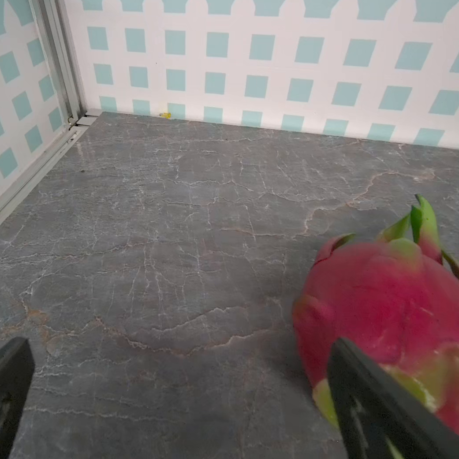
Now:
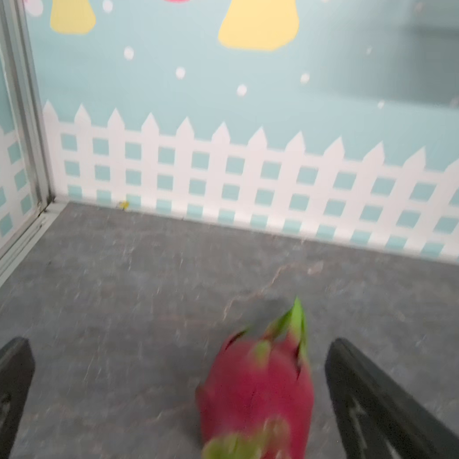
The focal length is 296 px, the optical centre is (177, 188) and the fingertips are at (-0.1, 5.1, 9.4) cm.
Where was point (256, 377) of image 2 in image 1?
[407, 284]
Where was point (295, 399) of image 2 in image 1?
out of view
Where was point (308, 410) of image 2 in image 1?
out of view
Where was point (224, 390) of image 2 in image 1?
[348, 304]
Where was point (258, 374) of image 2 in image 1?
[410, 280]
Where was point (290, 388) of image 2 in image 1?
out of view
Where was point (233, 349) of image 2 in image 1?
[346, 253]
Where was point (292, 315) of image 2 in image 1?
[423, 214]
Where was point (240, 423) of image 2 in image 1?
[390, 349]
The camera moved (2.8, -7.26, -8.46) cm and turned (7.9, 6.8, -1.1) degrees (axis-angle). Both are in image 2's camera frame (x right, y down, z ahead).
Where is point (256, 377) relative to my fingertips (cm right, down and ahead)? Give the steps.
Same point in image 1: (407, 284)
Lens distortion: small
Corrected for the turn = (407, 284) rotated by (-7.9, -6.8, 1.1) degrees = (363, 326)
Parallax in x = 363 - 256 = 107 px
Pixels from centre = 363 - 177 = 186 px
Depth = (focal length · move right - pixels from centre · move ahead) / parallax = (296 · 2.8 - 186 · (-8.46)) / 107 = (828.8 - (-1573.56)) / 107 = 2402.36 / 107 = 22.5 cm
Right of the camera ≈ 6.0 cm
Down from the camera ≈ 13.5 cm
From the fingertips = (right, down, depth) - fingertips = (6.0, 13.5, 22.5) - (-0.1, 5.1, 9.4) = (6.1, 8.4, 13.1) cm
If I closed now, would that point be between the fingertips? no
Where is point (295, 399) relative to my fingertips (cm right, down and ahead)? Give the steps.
Same point in image 1: out of view, so can't triangulate
Depth by eye ≈ 22.3 cm
Right of the camera ≈ 8.9 cm
Down from the camera ≈ 14.9 cm
From the fingertips = (right, down, depth) - fingertips = (8.9, 14.9, 22.3) - (-0.1, 5.1, 9.4) = (9.0, 9.8, 12.9) cm
If I closed now, would that point be between the fingertips? no
